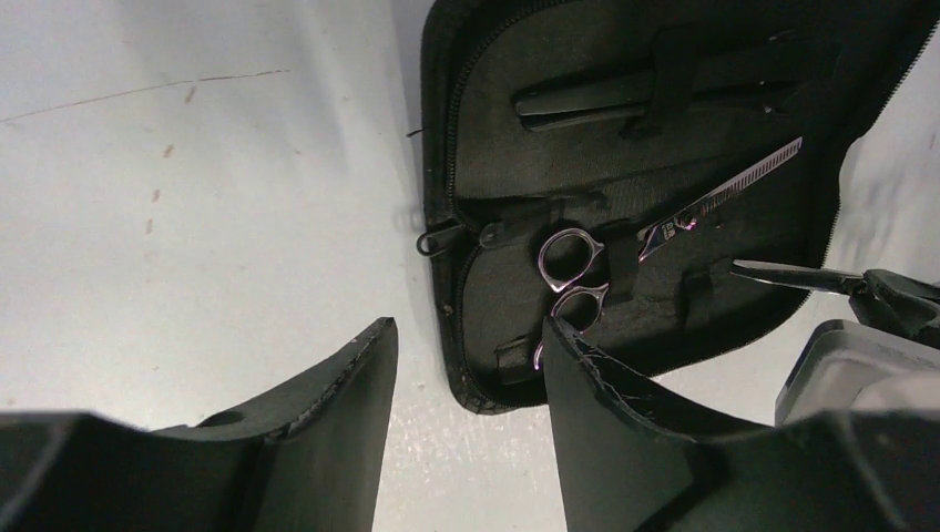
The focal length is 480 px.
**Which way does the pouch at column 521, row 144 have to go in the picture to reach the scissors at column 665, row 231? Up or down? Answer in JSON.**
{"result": "down"}

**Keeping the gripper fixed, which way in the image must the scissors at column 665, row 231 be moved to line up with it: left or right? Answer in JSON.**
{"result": "left"}

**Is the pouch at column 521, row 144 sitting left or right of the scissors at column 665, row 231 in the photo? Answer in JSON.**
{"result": "left"}

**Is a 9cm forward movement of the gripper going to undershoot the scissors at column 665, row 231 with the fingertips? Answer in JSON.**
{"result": false}

